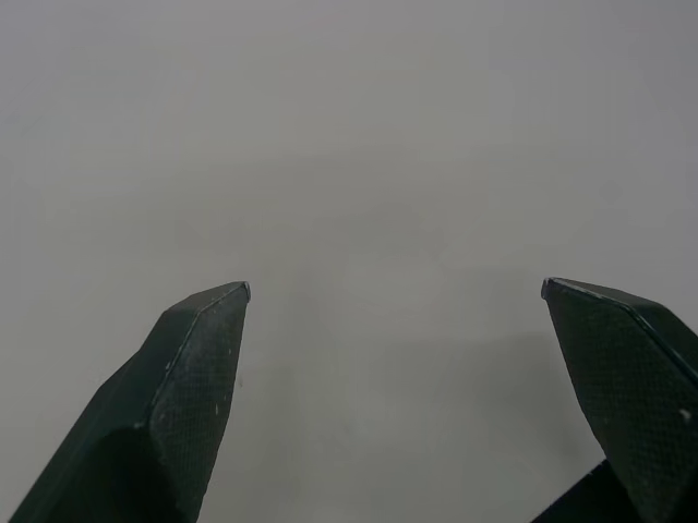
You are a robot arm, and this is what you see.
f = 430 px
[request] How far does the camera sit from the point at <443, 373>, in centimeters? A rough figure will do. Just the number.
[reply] 11
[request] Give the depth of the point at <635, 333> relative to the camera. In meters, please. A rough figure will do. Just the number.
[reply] 0.07
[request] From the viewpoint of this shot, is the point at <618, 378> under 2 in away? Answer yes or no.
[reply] No
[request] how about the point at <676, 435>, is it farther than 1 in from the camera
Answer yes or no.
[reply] Yes
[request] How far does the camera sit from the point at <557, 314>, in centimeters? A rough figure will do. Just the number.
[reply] 9
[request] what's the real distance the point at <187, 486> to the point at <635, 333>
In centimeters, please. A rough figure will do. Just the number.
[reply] 7
